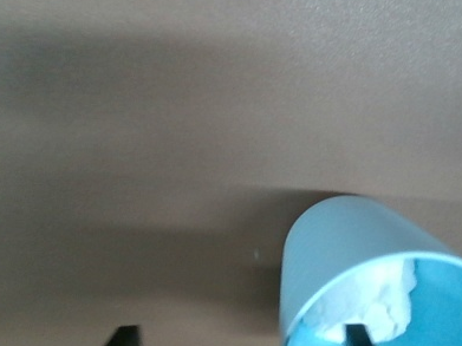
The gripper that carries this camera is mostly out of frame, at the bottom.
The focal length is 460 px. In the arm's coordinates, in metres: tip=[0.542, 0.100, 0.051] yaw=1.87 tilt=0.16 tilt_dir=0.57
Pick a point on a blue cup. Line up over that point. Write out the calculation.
Blue cup: pixel (457, 343)
Spot straight below the gripper: (244, 272)
Error right in the image ≈ 0.077 m
Error up in the image ≈ -0.004 m
Image right, in the arm's axes = (cos(yaw), sin(yaw)) = (cos(1.87), sin(1.87)) = (-0.295, 0.956)
Image up, in the arm's axes = (-sin(yaw), cos(yaw)) = (-0.956, -0.295)
Move = error right × image right + error up × image up = 0.077 × (-0.295, 0.956) + (-0.004) × (-0.956, -0.295) = (-0.019, 0.075) m
New position = tip + move = (0.542, 0.100) + (-0.019, 0.075) = (0.523, 0.175) m
Distance to move = √((-0.019)² + 0.075²) = 0.077 m
Lined up already (within 0.02 m)? 0.077 ≥ 0.02, so no
